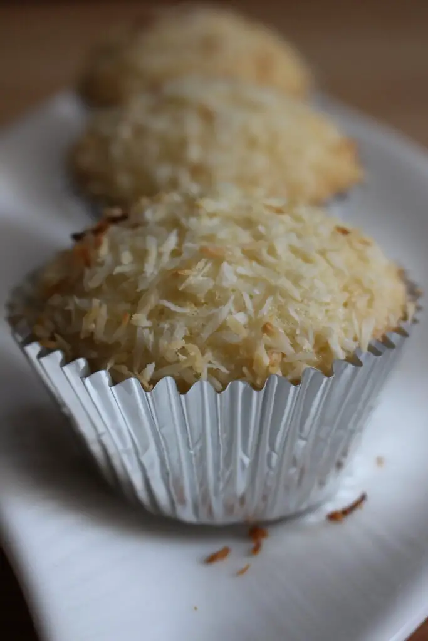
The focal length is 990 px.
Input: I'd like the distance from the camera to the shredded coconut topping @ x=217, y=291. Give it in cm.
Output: 16.9 centimeters
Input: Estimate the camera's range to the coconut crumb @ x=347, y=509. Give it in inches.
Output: 7.3 inches
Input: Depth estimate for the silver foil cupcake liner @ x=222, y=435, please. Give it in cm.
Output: 16.9 centimeters
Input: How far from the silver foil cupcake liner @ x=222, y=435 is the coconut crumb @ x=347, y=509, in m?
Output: 0.032 meters
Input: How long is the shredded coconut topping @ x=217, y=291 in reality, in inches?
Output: 2.5 inches
